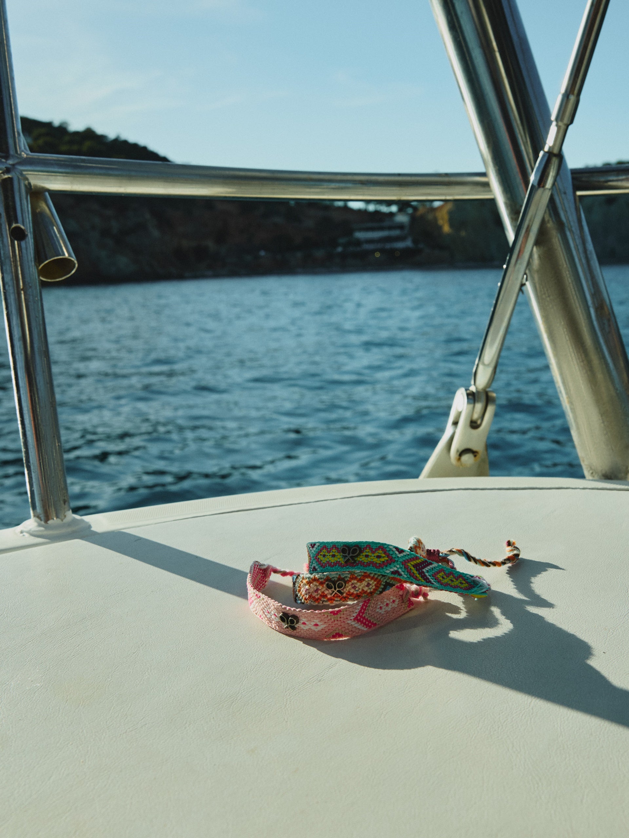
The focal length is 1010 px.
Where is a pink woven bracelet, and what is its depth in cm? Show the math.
Position in the image: (329, 617)
Opposite edges: (250, 605), (423, 600)
Apparent span = sqrt((423 - 250)**2 + (605 - 600)**2) = 173 px
Actual span ~ 6.7 cm
Depth = focal length * actual span / apparent span = 1010 * 6.7 / 173 = 39.1 cm
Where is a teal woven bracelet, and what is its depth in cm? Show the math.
Position in the image: (402, 564)
Opposite edges: (308, 552), (514, 560)
Apparent span = sqrt((514 - 308)**2 + (560 - 552)**2) = 206 px
Actual span ~ 8.3 cm
Depth = focal length * actual span / apparent span = 1010 * 8.3 / 206 = 40.7 cm
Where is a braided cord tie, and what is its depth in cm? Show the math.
Position in the image: (486, 562)
Opposite edges: (441, 554), (519, 556)
Apparent span = sqrt((519 - 441)**2 + (556 - 554)**2) = 78 px
Actual span ~ 3.4 cm
Depth = focal length * actual span / apparent span = 1010 * 3.4 / 78 = 44.0 cm
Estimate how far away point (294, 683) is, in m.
0.364
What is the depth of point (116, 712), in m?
0.353
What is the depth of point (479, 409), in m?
0.568
